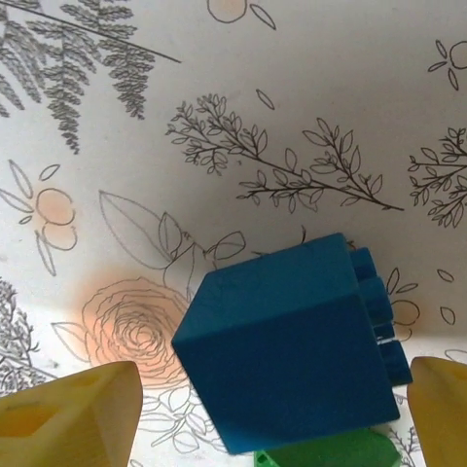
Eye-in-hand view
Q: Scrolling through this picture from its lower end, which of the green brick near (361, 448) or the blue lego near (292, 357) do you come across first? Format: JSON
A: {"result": "the green brick"}
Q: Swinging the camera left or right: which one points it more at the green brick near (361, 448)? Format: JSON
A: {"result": "right"}
